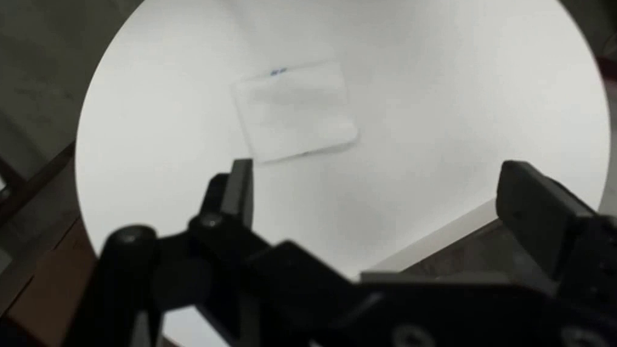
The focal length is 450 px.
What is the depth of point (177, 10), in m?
0.687
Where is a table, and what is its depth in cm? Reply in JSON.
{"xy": [483, 62], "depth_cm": 70.8}
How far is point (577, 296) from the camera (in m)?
0.085
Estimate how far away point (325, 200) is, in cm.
77.5
